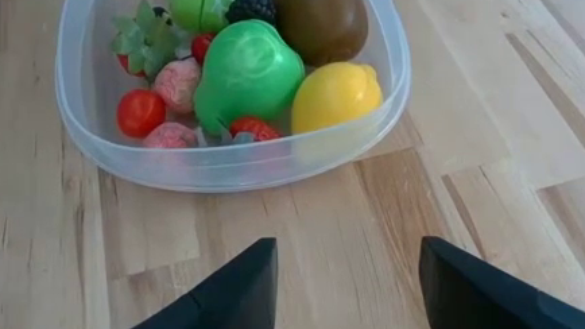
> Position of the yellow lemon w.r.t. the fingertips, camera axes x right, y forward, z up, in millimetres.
(2, 97, 60)
